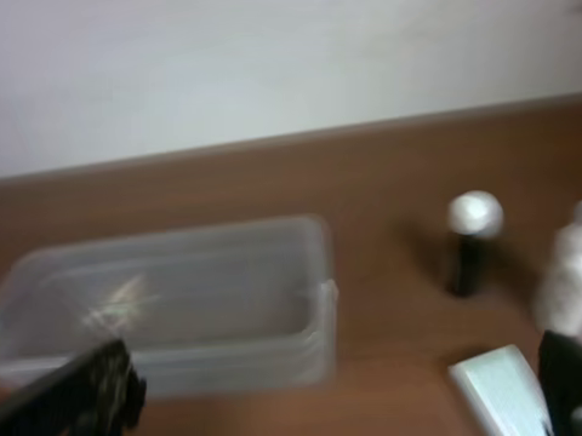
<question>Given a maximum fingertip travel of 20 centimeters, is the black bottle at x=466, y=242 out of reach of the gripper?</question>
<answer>yes</answer>
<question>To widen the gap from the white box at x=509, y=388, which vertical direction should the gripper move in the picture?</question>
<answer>up</answer>
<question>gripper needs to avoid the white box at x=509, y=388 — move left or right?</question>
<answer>left</answer>
